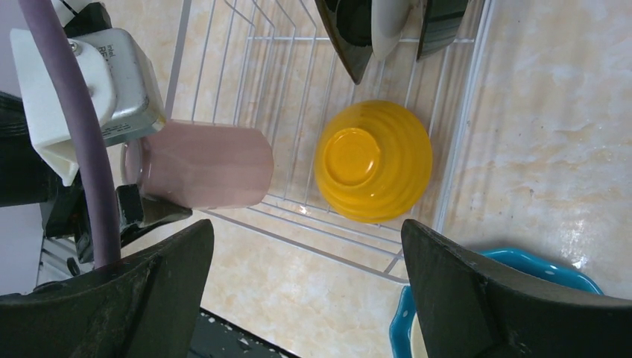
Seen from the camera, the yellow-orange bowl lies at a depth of 0.28 metres.
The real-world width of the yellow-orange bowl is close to 0.12 metres.
